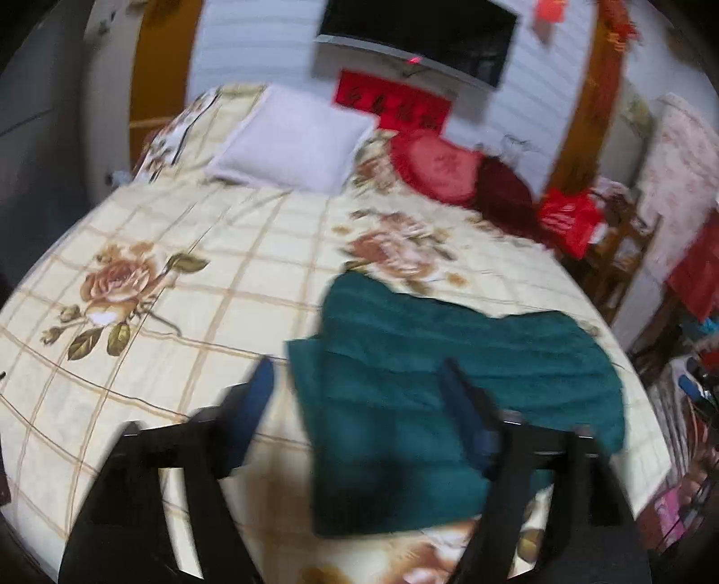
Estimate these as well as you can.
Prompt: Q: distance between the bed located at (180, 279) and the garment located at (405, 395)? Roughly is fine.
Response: 35 centimeters

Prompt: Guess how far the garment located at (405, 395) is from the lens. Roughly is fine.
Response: 21 centimeters

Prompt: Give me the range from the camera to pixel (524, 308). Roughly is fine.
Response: 51 centimeters

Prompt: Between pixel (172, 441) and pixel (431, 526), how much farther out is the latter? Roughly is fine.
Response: 9 centimeters

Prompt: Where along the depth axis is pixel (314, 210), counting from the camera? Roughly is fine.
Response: 62 centimeters

